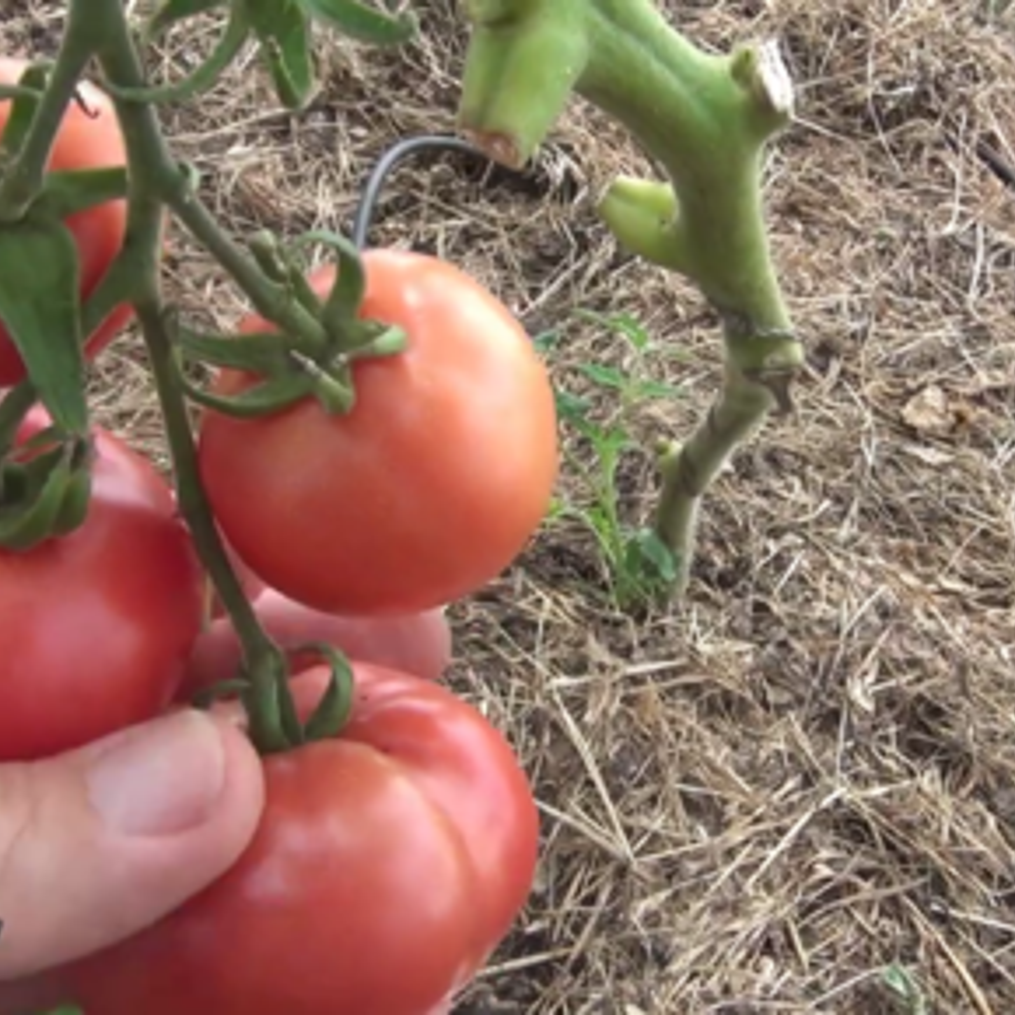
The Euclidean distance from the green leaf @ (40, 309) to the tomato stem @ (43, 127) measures 2.9 cm.
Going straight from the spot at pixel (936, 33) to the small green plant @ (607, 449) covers 30.9 cm.
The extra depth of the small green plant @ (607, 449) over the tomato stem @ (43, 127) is 26.2 cm.
